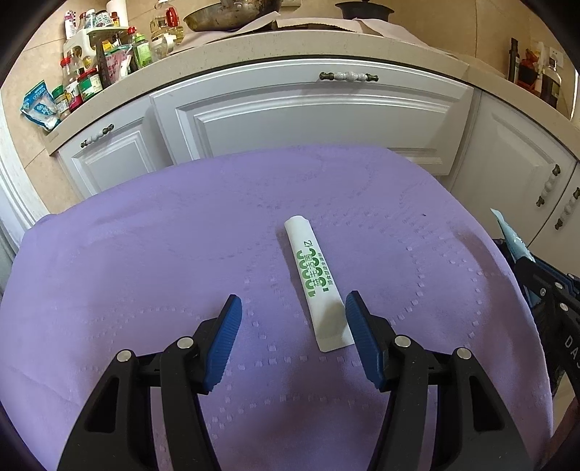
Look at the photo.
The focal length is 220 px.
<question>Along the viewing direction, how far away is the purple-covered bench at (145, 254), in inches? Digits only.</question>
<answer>6.6</answer>
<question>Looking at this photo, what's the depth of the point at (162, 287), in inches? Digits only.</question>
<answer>5.7</answer>
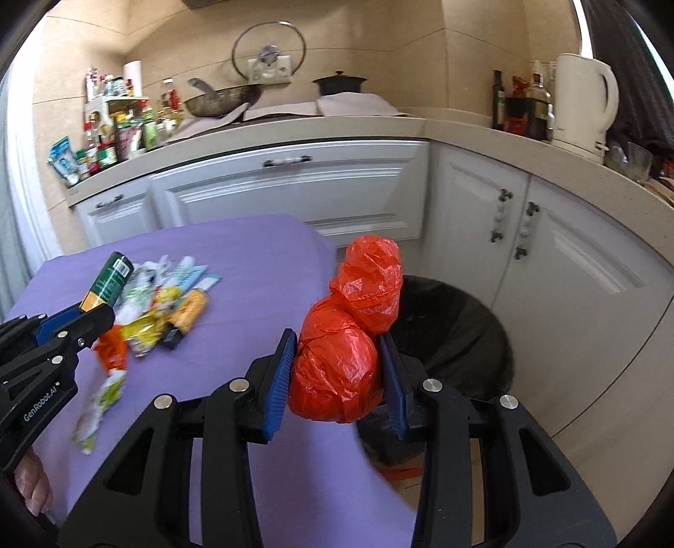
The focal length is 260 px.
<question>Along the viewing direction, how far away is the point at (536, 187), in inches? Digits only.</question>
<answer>13.7</answer>
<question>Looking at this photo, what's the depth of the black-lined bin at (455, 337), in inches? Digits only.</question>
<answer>14.6</answer>
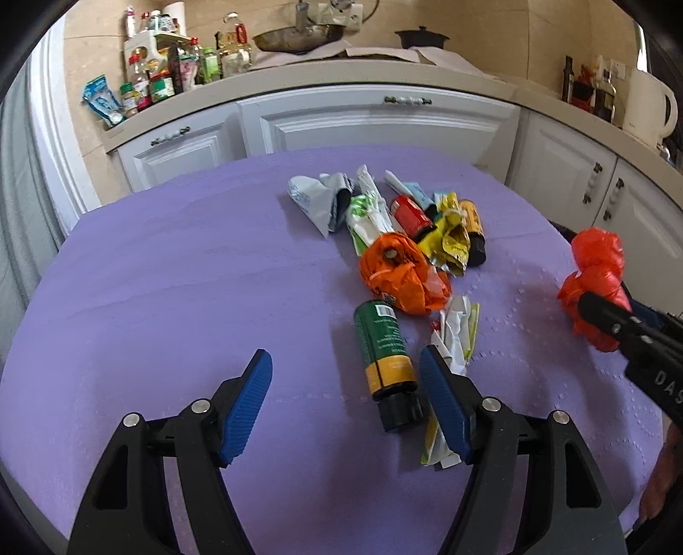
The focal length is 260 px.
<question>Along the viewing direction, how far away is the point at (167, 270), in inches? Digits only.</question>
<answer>8.1</answer>
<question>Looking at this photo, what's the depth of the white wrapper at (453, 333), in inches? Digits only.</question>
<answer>5.1</answer>
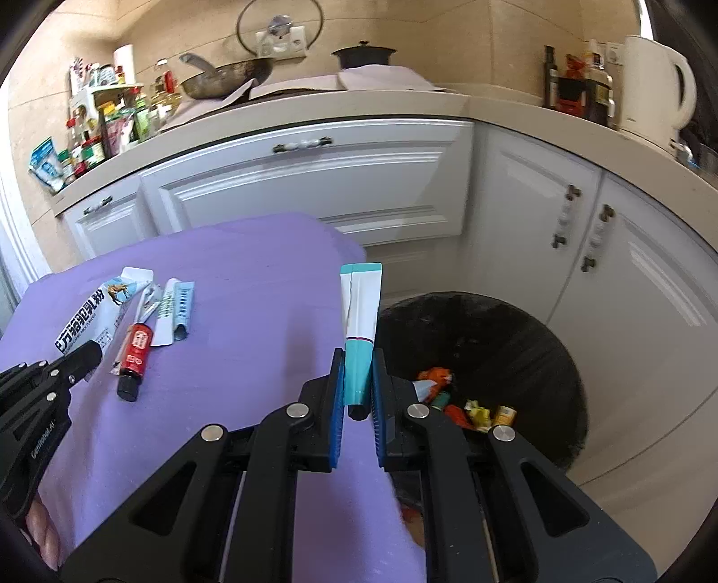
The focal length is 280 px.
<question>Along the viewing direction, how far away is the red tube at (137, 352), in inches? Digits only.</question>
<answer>6.9</answer>
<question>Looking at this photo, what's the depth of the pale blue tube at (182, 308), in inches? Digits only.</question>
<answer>8.7</answer>
